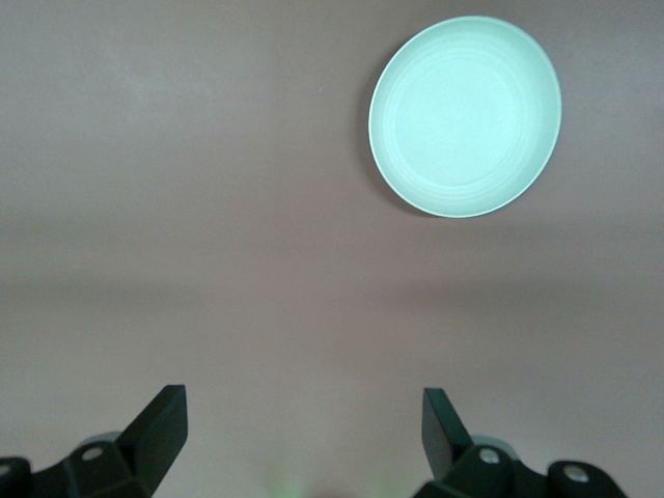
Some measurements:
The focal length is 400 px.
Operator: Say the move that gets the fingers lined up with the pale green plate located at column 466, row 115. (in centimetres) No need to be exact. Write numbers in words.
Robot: Seventeen centimetres right, eighteen centimetres up
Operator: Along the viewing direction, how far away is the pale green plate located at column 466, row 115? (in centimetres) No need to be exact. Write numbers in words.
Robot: Forty-eight centimetres
